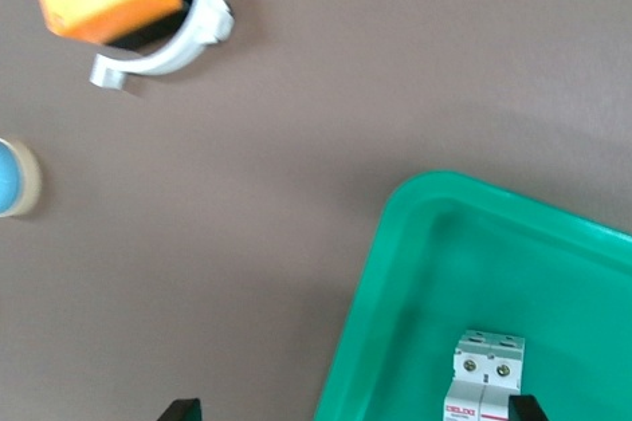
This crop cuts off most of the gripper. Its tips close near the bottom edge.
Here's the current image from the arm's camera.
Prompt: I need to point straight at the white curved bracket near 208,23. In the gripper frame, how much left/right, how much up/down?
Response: 104 millimetres to the left, 163 millimetres up

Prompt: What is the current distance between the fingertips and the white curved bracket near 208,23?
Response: 271 millimetres

